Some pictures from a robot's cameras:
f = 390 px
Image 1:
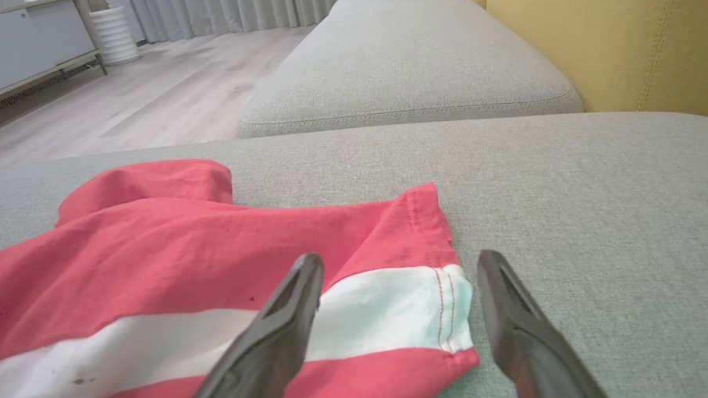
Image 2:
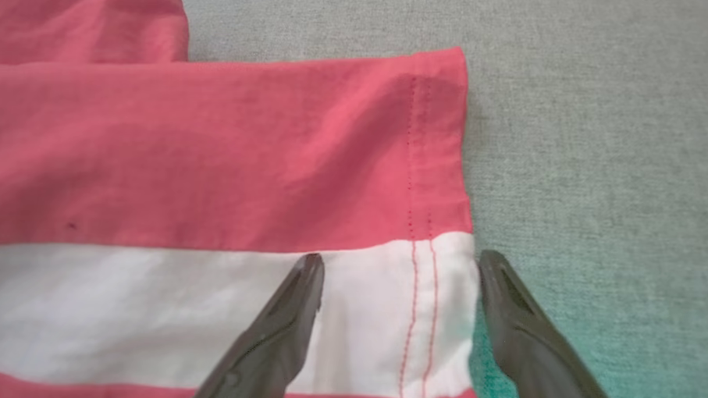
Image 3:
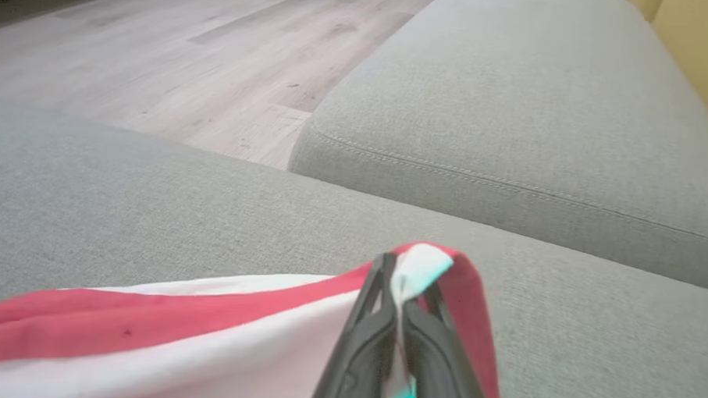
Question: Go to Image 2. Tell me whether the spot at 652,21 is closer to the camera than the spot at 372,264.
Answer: no

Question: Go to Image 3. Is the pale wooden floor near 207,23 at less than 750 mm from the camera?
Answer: no

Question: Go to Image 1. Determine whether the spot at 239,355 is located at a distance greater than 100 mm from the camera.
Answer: no

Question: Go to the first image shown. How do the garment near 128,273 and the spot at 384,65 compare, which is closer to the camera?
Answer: garment near 128,273

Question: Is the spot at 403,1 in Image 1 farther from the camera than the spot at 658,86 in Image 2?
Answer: yes

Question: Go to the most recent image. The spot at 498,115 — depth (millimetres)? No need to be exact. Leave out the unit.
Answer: 442

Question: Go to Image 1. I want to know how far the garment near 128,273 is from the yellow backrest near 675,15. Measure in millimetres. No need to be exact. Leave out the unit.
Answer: 590

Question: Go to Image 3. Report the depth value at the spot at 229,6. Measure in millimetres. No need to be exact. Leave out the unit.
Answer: 2036

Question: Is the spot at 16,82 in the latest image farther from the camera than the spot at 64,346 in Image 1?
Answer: yes

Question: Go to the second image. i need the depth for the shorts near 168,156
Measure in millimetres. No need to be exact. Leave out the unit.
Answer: 116

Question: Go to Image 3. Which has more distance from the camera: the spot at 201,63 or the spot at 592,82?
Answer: spot at 201,63

